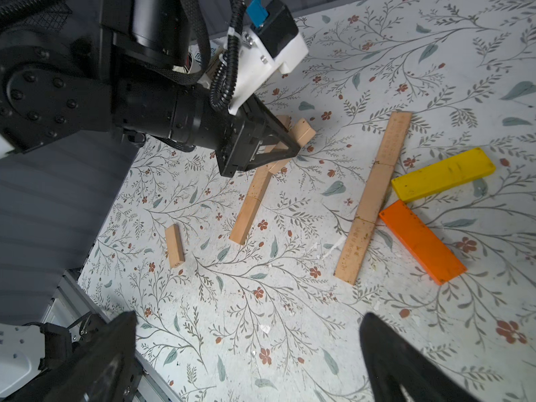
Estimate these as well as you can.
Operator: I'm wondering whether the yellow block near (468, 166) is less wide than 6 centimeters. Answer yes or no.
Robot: Yes
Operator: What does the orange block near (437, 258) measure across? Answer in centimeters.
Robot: 3.1
